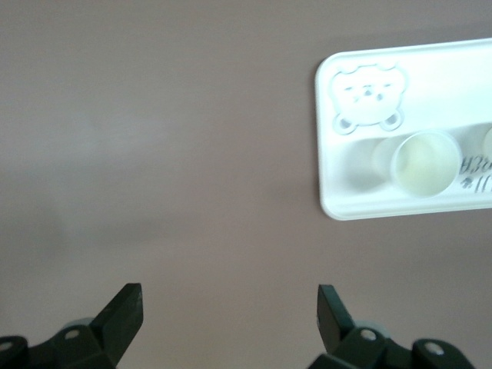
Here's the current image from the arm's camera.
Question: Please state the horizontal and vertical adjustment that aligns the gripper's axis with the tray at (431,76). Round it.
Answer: 25 centimetres to the right; 19 centimetres up.

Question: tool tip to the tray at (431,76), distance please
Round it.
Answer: Roughly 40 centimetres.

